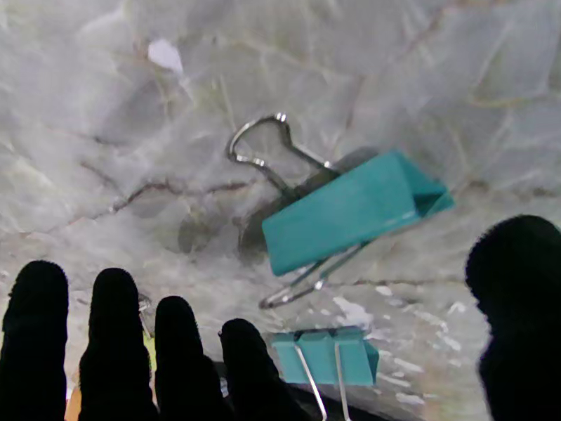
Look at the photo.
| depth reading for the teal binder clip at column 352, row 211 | 0.116 meters |
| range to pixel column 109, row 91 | 0.103 meters |
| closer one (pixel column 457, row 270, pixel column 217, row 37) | Pixel column 217, row 37 |
